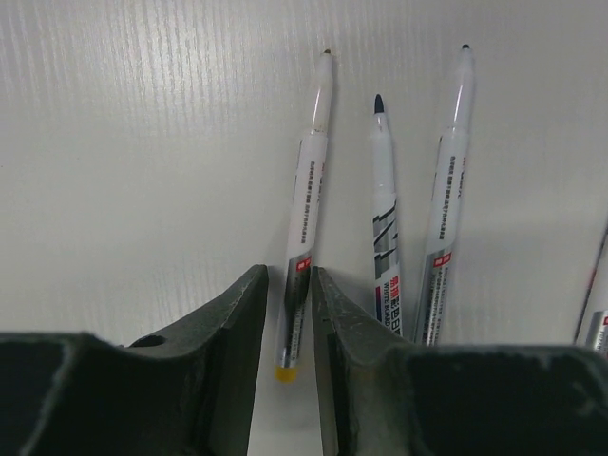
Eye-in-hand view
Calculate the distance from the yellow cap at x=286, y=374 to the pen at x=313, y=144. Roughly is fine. 9 cm
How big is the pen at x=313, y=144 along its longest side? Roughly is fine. 13 cm
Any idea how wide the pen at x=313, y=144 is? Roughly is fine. 1 cm
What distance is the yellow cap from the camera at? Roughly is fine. 15 cm
